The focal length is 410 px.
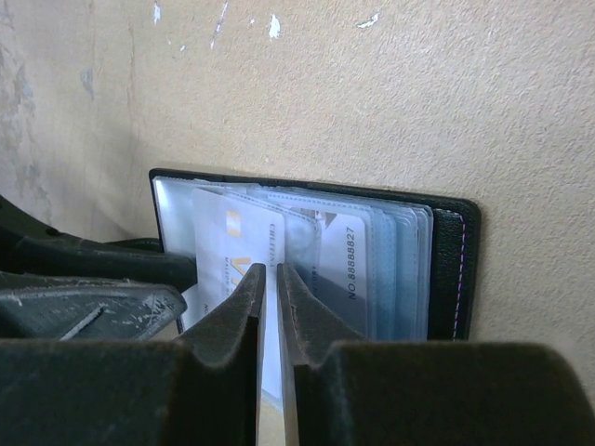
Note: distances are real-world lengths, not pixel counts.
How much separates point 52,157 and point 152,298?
207 mm

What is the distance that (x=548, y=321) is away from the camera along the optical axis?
10.8cm

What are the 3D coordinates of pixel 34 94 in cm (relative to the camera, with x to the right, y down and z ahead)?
(-19.8, -9.7, 29.2)

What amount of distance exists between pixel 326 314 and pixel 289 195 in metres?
0.058

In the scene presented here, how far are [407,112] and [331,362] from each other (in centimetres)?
9.8

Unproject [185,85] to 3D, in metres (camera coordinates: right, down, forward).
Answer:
(-0.050, -0.061, 0.176)

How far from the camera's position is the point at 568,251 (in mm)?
101

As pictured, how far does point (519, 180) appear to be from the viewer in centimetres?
10.3

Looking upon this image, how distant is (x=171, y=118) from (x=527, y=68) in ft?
0.484

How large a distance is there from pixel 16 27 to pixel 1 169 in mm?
184

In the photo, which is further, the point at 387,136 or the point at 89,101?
the point at 89,101

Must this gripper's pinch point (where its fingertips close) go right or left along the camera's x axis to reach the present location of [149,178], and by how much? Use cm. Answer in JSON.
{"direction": "left", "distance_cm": 6.6}

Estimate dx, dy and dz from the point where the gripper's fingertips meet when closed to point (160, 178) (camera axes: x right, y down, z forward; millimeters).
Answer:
(-57, -39, 44)

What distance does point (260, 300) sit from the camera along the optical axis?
0.103 m

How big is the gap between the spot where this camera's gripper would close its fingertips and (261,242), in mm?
13

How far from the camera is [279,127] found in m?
0.148

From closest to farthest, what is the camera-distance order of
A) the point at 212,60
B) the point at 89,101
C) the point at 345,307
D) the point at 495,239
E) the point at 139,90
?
the point at 495,239
the point at 345,307
the point at 212,60
the point at 139,90
the point at 89,101

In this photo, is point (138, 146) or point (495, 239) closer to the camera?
point (495, 239)

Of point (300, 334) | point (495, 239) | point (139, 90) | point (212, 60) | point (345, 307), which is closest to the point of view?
point (300, 334)

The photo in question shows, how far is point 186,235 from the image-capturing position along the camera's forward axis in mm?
191

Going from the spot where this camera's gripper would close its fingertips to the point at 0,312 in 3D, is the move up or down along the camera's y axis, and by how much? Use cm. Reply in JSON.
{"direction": "down", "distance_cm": 2.1}

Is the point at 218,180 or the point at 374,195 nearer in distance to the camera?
the point at 374,195

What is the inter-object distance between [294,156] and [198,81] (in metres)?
0.059

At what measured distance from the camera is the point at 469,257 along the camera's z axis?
0.112 meters

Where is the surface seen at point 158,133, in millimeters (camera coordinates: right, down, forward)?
(-70, -45, 200)

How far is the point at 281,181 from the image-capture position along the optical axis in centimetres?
15.4

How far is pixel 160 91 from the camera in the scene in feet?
0.623
